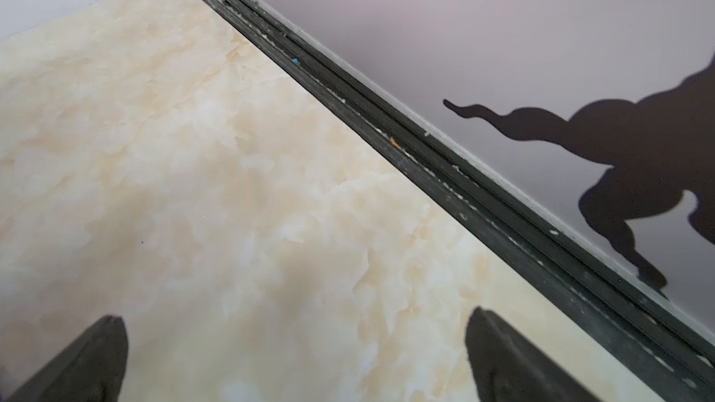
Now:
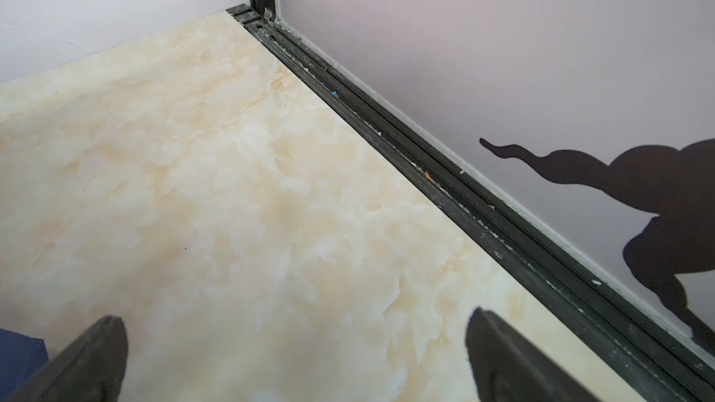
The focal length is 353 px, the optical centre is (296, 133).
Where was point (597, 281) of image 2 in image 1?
[554, 231]
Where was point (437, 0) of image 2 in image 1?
out of view
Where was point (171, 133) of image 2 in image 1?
[119, 116]
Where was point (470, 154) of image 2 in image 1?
[434, 115]
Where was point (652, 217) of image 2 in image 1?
[606, 168]
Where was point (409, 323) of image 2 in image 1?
[379, 296]
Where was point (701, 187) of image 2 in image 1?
[652, 138]
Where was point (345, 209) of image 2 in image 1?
[310, 185]
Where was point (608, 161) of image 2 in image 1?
[567, 117]
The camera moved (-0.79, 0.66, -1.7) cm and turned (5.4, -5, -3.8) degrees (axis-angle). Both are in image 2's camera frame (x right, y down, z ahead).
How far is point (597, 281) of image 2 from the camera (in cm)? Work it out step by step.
Match in image 1: (554, 231)
Lens distortion: small, but non-square pixels can throw off triangulation
Depth ≈ 25.9 cm
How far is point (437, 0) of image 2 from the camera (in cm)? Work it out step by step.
Match in image 1: out of view, so can't triangulate
Depth ≈ 30.8 cm
